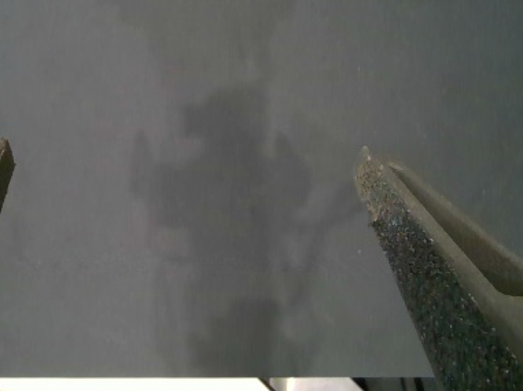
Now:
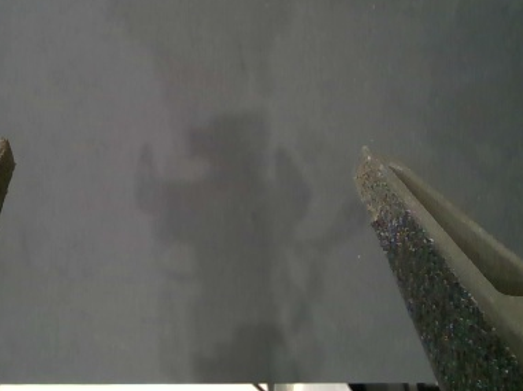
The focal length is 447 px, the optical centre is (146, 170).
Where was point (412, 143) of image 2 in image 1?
[417, 135]
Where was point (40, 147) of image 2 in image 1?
[31, 138]
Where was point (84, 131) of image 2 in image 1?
[76, 121]
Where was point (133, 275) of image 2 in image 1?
[128, 269]
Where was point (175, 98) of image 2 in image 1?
[170, 87]
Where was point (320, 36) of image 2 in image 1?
[323, 22]
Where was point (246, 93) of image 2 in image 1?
[245, 83]
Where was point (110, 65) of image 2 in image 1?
[103, 52]
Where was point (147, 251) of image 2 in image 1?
[142, 245]
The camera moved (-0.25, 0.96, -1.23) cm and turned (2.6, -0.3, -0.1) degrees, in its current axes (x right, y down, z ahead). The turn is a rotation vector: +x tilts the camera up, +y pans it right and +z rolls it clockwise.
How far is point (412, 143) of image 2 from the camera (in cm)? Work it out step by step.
In image 1: (417, 135)
Lens distortion: small
Without the rotation = (417, 135) rotated by (-2.6, 0.3, 0.1) degrees = (420, 156)
Parallax in y = 156 − 143 = 13 px
Pixels from centre = 156 − 170 = -14 px
Depth = (focal length × move down − pixels from centre × move ahead) ÷ parallax = (447 × 0.96 − (-14) × (-1.23)) ÷ 13 = (429.12 − 17.22) ÷ 13 = 411.9 ÷ 13 = 31.7 cm
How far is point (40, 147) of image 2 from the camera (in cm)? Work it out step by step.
In image 1: (31, 138)
Lens distortion: small
Without the rotation = (31, 138) rotated by (-2.6, 0.3, 0.1) degrees = (34, 158)
Parallax in y = 158 − 147 = 11 px
Pixels from centre = 158 − 170 = -12 px
Depth = (focal length × move down − pixels from centre × move ahead) ÷ parallax = (447 × 0.96 − (-12) × (-1.23)) ÷ 11 = (429.12 − 14.76) ÷ 11 = 414.36 ÷ 11 = 37.7 cm
